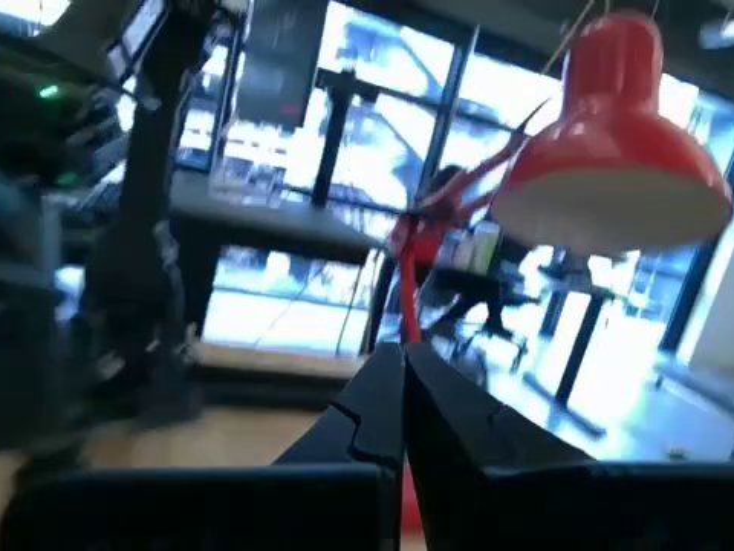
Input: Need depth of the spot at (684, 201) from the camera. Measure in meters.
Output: about 0.24 meters
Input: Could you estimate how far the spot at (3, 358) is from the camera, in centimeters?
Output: about 22 centimeters
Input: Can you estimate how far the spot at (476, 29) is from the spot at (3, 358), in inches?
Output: about 138 inches
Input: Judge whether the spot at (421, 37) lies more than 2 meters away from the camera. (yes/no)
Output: yes
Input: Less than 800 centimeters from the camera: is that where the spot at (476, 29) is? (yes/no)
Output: yes
